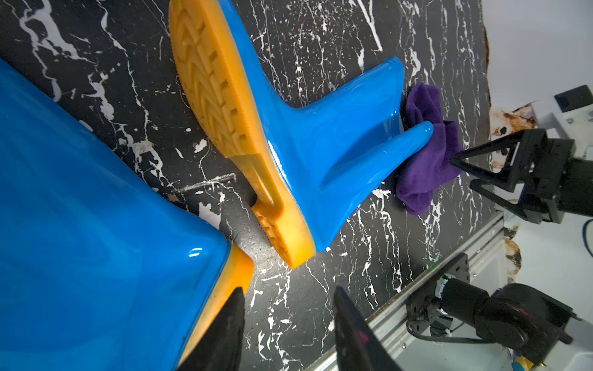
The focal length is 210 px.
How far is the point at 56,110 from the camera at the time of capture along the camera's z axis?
14.3 centimetres

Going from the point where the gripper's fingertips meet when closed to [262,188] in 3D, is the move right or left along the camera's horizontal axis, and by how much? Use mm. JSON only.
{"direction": "left", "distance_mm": 24}

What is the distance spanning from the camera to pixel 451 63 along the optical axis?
1.294 feet

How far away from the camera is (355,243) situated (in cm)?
30.3

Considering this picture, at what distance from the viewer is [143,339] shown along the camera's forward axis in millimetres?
144

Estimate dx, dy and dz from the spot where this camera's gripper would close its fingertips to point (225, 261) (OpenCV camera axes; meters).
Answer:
(-0.052, 0.010, 0.073)

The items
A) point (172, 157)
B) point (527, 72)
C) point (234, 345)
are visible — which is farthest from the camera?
point (527, 72)

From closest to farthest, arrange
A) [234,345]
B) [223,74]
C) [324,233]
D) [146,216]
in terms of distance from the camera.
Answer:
[234,345]
[223,74]
[146,216]
[324,233]

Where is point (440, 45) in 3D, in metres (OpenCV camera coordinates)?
(0.274, -0.232, 0.375)

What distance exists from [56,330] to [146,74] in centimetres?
18.6

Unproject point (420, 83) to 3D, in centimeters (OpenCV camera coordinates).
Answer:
(21.4, -14.9, 33.8)

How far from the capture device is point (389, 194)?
1.088 ft

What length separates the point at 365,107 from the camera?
0.914ft

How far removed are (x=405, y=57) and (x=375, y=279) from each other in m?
0.335

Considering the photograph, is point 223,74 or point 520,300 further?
point 520,300

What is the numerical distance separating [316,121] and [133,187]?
0.187 m

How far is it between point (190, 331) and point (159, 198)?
3.74 inches

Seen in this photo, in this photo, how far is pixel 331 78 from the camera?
26.9 cm

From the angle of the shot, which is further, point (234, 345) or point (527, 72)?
point (527, 72)

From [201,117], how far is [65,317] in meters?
0.159

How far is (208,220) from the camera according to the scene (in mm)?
209

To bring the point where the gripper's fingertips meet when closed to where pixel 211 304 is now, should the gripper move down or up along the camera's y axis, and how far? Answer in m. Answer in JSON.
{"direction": "down", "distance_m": 0.035}

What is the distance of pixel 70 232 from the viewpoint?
13.6cm

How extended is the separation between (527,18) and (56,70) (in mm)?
748

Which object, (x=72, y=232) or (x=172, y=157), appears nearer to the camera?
(x=72, y=232)

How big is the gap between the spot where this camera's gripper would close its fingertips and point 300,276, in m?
0.177

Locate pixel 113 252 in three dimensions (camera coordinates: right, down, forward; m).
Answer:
(-0.123, 0.047, 0.145)
